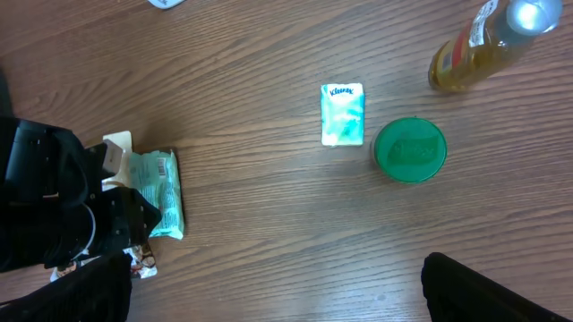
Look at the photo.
Q1. Say which is more distant from the camera: the green-lidded jar at <409, 149> or the tissue pack at <343, 114>.
A1. the tissue pack

Q2. depth of the spot at pixel <286, 102>
A2. 15.4 in

Q3. Give the depth of the bottle at <470, 49> relative to the camera.
A3. 9.4 in

